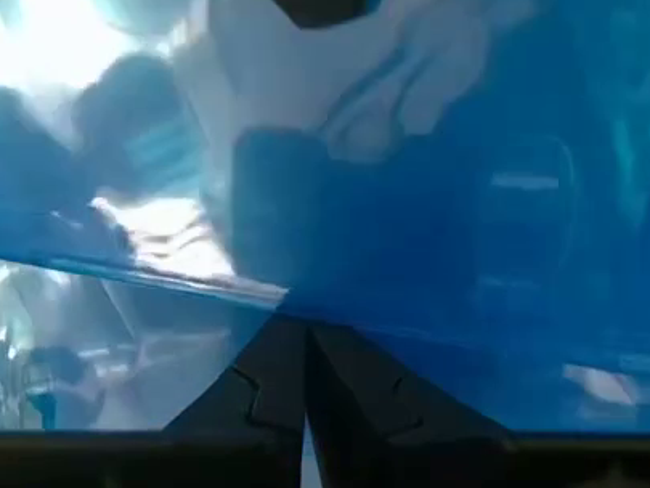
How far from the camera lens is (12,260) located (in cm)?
12.3

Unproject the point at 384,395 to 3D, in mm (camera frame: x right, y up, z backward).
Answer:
(7, -19, -68)

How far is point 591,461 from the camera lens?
3.8 centimetres

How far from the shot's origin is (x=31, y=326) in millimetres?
124

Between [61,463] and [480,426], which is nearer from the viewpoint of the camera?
[61,463]

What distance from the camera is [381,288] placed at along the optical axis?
105 mm

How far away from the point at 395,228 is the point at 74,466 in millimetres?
79

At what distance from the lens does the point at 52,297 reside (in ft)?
0.399

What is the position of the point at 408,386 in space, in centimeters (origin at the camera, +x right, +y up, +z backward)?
(1.1, -1.9, -7.1)

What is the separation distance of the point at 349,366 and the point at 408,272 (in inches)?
1.30

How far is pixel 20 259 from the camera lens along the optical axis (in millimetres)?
122

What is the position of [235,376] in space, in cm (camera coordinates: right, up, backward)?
(-1.2, -1.8, -7.0)

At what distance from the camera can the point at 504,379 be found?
0.104 meters

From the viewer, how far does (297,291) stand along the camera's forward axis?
10.8cm

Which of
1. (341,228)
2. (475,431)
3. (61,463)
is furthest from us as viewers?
(341,228)

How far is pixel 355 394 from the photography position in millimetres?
69

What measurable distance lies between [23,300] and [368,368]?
9.6 cm

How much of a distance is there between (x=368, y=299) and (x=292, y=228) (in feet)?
0.068

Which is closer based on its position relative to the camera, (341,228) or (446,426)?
(446,426)

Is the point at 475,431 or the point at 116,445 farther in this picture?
the point at 475,431

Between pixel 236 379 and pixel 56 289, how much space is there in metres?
0.075

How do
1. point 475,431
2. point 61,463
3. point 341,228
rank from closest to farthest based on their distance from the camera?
point 61,463 < point 475,431 < point 341,228

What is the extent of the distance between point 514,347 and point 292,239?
1.83 inches
